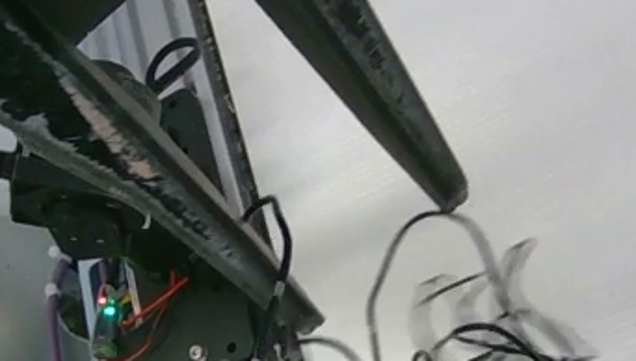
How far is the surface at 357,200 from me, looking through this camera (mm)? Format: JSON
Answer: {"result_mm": 465}
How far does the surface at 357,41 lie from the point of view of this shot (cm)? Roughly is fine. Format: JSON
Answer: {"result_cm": 12}
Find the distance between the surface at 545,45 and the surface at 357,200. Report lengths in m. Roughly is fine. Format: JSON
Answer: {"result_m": 0.13}
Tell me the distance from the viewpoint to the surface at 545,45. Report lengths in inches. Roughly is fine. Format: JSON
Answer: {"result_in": 18}
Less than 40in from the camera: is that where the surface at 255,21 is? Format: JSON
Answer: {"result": true}
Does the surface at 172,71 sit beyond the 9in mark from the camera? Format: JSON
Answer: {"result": true}
